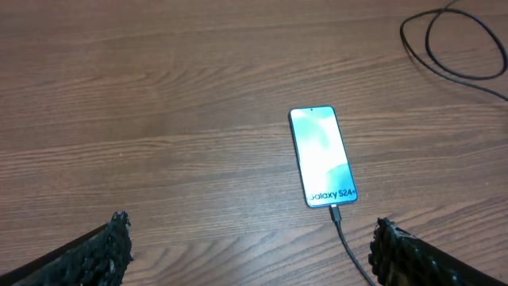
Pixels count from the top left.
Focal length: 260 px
* **forward gap from the fingertips along the gripper's pointing direction to the phone:** 263 millimetres
* **the phone sideways distance from gripper:** Right 103 millimetres
